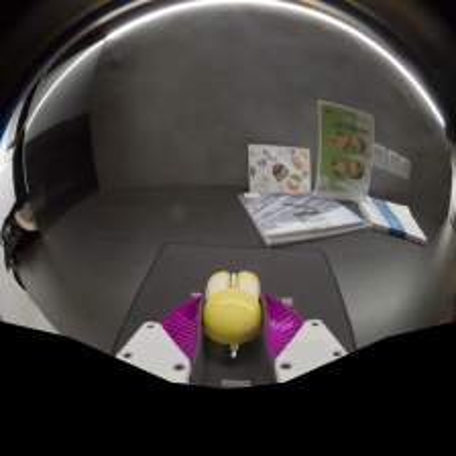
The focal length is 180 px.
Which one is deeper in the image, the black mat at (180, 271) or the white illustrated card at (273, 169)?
The white illustrated card

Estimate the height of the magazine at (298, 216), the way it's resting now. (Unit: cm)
2.4 cm

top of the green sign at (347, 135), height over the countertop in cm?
30.5 cm

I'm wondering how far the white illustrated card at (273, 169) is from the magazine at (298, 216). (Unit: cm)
19.9 cm

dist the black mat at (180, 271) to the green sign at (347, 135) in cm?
57.5 cm

